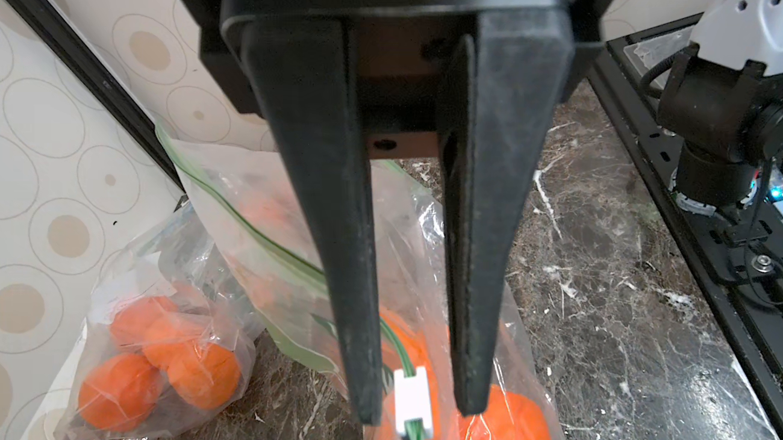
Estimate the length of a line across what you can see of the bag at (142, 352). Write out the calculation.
Actual span ≈ 21.0 cm
Edge pixels: (98, 281), (189, 429)
Apparent span = √((189 − 98)² + (429 − 281)²) = 174 px
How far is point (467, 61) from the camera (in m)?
0.080
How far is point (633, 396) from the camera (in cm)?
32.8
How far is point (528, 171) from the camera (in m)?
0.083
